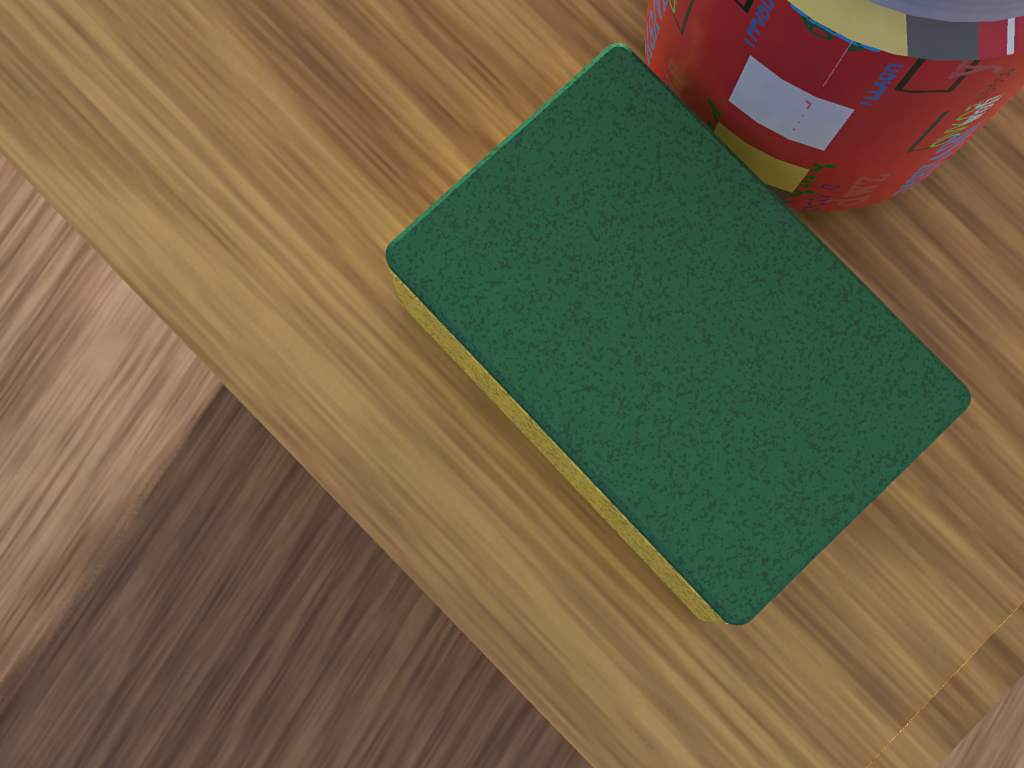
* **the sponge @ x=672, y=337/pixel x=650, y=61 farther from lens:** Pixel x=650, y=61
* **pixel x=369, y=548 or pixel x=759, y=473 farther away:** Pixel x=369, y=548
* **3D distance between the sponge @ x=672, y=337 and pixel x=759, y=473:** 1 inch
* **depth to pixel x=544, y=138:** 10 inches
